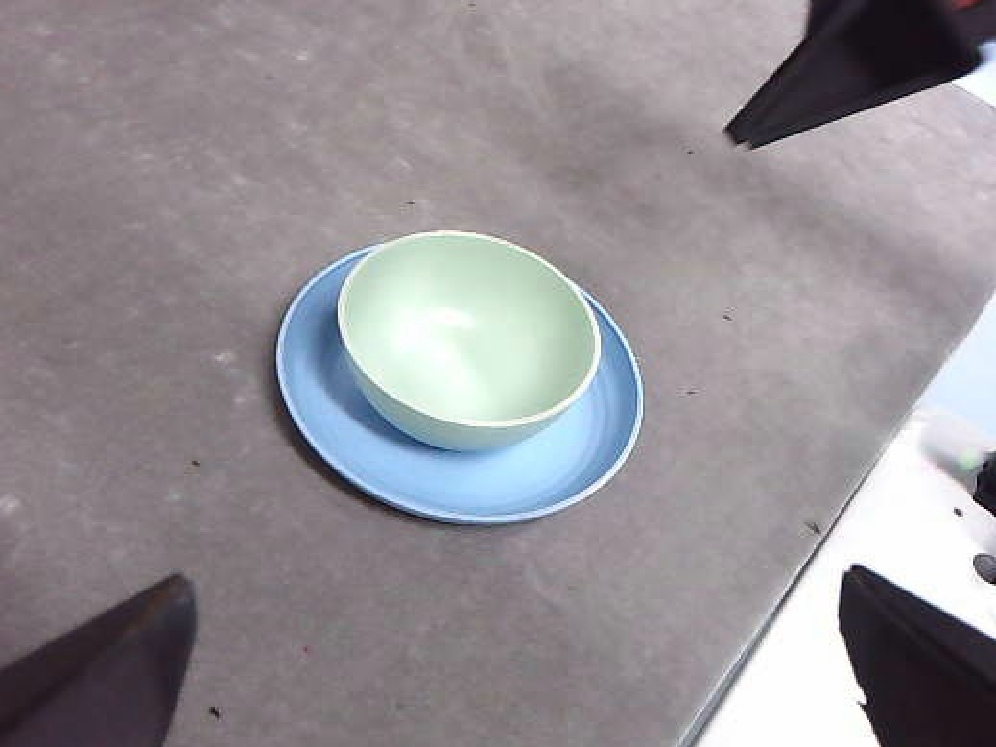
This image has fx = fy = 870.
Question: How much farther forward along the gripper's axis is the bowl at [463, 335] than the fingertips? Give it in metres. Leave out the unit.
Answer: 0.383

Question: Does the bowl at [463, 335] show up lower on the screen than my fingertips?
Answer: no

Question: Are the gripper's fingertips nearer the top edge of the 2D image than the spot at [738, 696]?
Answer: yes

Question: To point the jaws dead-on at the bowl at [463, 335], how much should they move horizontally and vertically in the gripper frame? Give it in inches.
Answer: 1.4 to the left, then 3.1 down

